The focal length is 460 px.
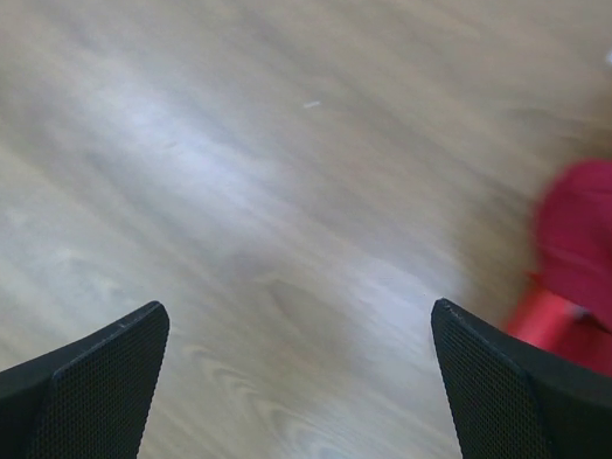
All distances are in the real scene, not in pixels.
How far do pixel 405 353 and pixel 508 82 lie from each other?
206mm

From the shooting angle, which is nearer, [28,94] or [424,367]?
[424,367]

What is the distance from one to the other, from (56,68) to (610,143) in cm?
40.0

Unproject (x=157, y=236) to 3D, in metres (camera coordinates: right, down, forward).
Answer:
(-0.103, 0.005, 0.319)

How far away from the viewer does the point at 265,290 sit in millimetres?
313

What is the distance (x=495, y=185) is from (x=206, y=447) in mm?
268

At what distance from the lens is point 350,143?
0.325 metres

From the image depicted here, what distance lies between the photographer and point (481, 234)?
315mm

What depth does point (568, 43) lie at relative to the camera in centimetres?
33.2

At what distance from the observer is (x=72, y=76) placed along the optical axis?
335 mm

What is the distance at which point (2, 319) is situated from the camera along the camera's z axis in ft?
1.029

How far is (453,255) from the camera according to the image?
31.4cm

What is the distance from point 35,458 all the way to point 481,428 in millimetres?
93

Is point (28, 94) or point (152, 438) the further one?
point (28, 94)

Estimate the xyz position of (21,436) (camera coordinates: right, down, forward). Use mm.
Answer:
(-48, 35, 76)

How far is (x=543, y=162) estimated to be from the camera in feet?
1.053

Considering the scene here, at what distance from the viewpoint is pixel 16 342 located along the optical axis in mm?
311

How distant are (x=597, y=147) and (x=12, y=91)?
420 mm

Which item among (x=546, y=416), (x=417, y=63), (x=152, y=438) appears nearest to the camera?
(x=546, y=416)

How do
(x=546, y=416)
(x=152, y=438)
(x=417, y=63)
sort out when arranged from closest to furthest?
(x=546, y=416) → (x=152, y=438) → (x=417, y=63)

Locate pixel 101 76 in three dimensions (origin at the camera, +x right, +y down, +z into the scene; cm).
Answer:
(-14.7, -10.9, 33.4)

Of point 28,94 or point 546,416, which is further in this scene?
point 28,94
